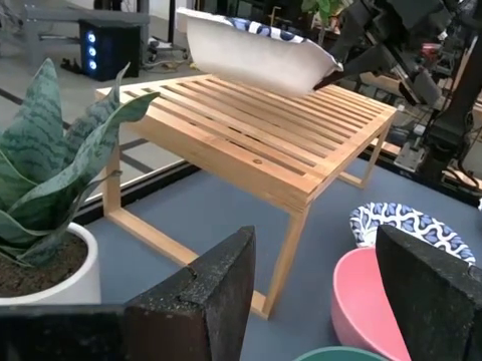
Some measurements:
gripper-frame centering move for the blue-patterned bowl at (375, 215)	Right 13.0 centimetres, then down 17.1 centimetres.
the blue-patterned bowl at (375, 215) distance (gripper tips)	43.6 centimetres.
